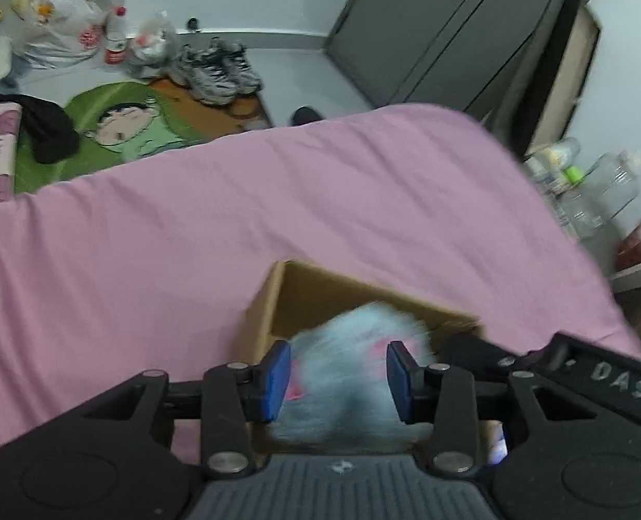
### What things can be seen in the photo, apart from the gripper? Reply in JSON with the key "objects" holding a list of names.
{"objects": ["pink bedding", "cardboard box", "fluffy light blue object", "pair of sneakers", "green mat with a cartoon figure", "plastic bags", "bottle with a red cap", "black cloth", "grey cabinet", "clear containers"]}

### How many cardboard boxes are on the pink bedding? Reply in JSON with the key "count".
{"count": 1}

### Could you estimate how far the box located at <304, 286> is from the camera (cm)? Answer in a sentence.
The image puts the box located at <304, 286> at a depth of 24.4 centimetres.

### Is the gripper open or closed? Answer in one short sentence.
The gripper is open.

